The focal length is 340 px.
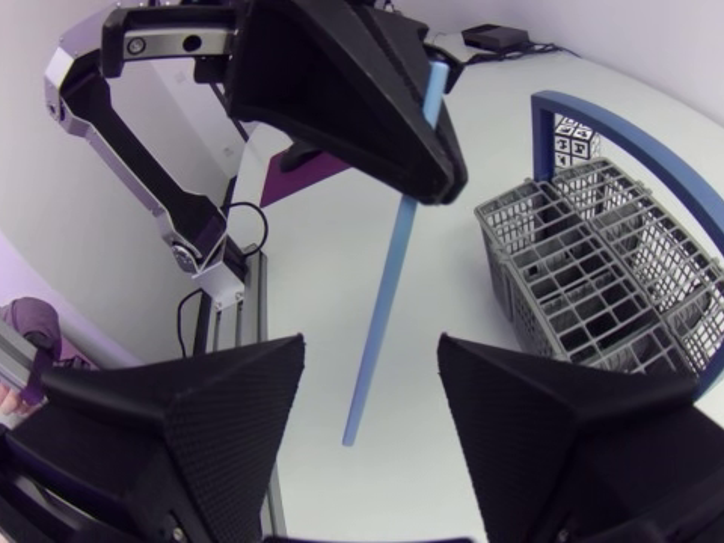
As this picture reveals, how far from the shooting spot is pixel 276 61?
0.099 metres

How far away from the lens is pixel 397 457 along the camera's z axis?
0.930 ft

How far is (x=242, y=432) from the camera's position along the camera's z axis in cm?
7.0

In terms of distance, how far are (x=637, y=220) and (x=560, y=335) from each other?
0.125 metres

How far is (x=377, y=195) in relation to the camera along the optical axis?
55.6 centimetres

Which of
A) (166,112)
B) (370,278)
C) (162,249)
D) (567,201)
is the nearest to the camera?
(567,201)

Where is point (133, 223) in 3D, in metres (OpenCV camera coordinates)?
(-1.301, -0.251, 1.624)

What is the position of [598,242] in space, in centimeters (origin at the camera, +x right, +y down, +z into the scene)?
(16.8, -1.9, 20.3)

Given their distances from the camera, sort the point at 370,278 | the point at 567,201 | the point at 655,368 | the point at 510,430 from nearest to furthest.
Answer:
1. the point at 510,430
2. the point at 655,368
3. the point at 567,201
4. the point at 370,278

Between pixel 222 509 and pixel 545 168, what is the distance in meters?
0.299

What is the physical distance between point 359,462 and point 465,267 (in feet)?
0.808

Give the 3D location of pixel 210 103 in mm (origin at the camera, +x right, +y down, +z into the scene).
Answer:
(-1297, -1398, 2445)

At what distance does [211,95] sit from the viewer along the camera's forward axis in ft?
7.896

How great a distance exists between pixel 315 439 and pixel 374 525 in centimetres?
11.2

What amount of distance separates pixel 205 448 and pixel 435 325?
32.7cm

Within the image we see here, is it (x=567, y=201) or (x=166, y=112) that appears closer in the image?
(x=567, y=201)

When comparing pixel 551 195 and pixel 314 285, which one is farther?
pixel 314 285

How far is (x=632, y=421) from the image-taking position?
0.123 feet

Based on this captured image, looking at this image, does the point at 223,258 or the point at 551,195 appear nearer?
the point at 551,195

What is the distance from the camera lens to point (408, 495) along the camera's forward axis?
25.6 cm

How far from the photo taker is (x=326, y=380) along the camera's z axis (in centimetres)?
36.9

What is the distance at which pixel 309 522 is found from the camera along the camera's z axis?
266 mm

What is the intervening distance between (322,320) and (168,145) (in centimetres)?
243.3
